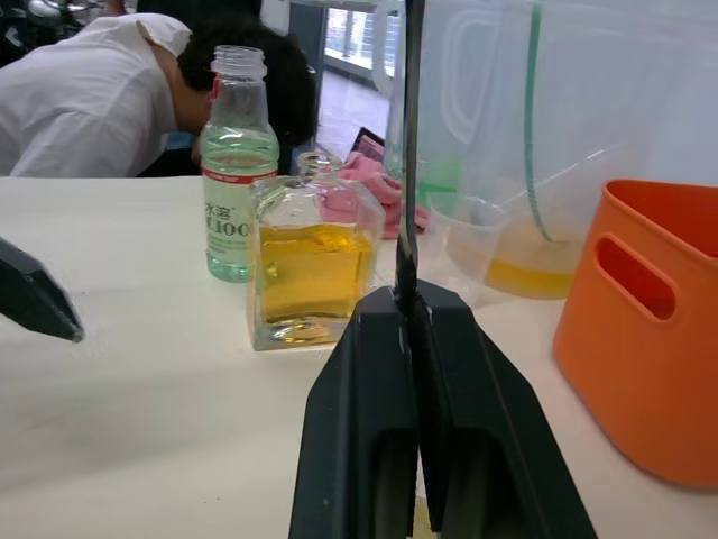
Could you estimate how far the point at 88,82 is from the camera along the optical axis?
85.2 cm

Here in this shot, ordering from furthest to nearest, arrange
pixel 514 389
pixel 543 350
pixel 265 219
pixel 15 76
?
pixel 15 76, pixel 543 350, pixel 265 219, pixel 514 389

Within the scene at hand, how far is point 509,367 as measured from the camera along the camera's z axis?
2.73 inches

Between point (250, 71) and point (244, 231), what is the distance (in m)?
0.13

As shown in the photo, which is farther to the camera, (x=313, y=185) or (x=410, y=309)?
(x=313, y=185)

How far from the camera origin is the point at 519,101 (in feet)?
1.39

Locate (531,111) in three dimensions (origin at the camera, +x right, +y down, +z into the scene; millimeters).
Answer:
(165, -149, 420)

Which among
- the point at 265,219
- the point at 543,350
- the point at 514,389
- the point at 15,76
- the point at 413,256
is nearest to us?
the point at 514,389

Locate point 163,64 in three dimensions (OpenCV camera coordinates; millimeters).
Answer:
(-450, -460, 989)

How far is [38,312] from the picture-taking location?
22.5 cm

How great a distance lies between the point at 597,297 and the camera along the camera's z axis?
31.6 centimetres

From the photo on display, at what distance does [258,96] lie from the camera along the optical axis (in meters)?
0.35

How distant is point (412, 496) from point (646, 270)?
29.7 centimetres

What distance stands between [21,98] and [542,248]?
94.2 cm

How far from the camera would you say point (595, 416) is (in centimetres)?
31.3

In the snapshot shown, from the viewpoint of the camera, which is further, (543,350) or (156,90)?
(156,90)

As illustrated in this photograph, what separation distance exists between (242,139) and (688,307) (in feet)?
1.08

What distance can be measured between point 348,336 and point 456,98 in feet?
1.60

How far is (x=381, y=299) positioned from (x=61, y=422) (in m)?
0.26

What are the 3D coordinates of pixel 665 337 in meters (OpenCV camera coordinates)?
(0.181, 0.042, 0.256)

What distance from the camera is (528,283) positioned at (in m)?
0.47

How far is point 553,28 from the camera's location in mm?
380

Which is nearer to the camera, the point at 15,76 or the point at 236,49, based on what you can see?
the point at 236,49
